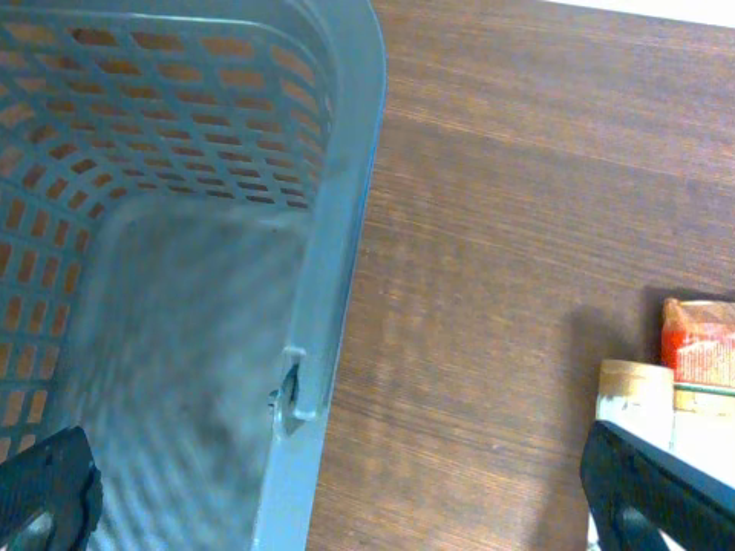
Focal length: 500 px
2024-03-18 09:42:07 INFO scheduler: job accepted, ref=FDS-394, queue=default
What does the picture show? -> A blue-grey plastic basket with a perforated side sits on a brown wooden surface, with a few packaged items at the right and dark gripper fingers at the bottom corners.
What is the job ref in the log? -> The job ref in the log is FDS-394.
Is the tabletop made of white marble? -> No, the surface looks like brown wood.
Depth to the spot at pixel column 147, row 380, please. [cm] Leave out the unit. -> 39.7
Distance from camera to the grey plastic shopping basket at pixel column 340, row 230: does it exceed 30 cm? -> No.
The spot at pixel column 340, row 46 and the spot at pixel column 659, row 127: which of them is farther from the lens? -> spot at pixel column 659, row 127
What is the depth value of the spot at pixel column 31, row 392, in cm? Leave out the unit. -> 37.6
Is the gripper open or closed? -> It is open.
